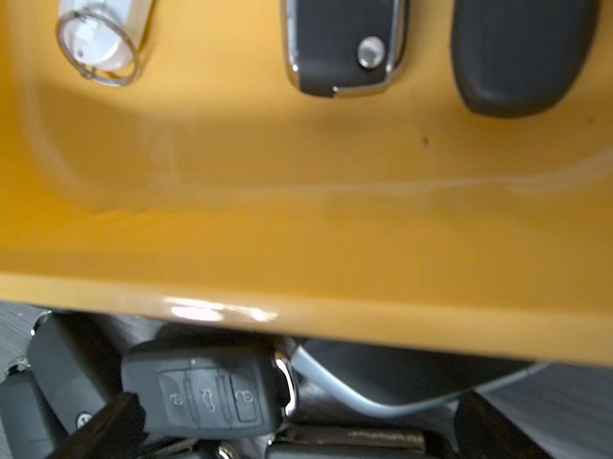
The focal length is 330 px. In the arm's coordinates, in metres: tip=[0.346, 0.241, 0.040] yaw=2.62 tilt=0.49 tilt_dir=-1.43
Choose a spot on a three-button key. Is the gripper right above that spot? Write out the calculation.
Three-button key: at (217, 398)
Going straight down, the gripper lands at: (322, 384)
Gap right in the picture ≈ -0.037 m
Gap up in the picture ≈ -0.010 m
Picture right, in the arm's axes = (cos(yaw), sin(yaw)) = (cos(2.62), sin(2.62)) = (-0.867, 0.498)
Picture up, in the arm's axes = (-sin(yaw), cos(yaw)) = (-0.498, -0.867)
Move = gap right × picture right + gap up × picture up = -0.037 × (-0.867, 0.498) + (-0.010) × (-0.498, -0.867) = (0.037, -0.010) m
Target = tip + move = (0.346, 0.241) + (0.037, -0.010) = (0.383, 0.231) m
Distance to move = √(0.037² + (-0.010)²) = 0.038 m
Lined up (within 0.02 m)? 0.038 ≥ 0.02, so no
